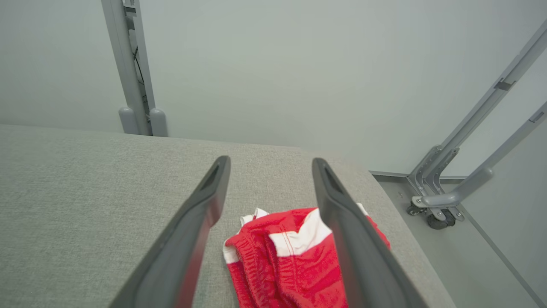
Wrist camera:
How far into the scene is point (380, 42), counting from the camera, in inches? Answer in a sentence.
Point (380, 42) appears at a camera distance of 20.5 inches.
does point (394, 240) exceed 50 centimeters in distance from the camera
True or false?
False
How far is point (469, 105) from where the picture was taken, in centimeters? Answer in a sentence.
From where the picture was taken, point (469, 105) is about 68.1 centimeters away.
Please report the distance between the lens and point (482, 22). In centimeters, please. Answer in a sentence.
Point (482, 22) appears at a camera distance of 50.5 centimeters.
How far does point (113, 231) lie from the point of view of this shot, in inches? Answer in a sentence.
From where the picture was taken, point (113, 231) is about 7.7 inches away.
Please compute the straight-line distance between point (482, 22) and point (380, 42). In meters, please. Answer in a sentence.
Point (380, 42) lies at a distance from point (482, 22) of about 0.277 meters.
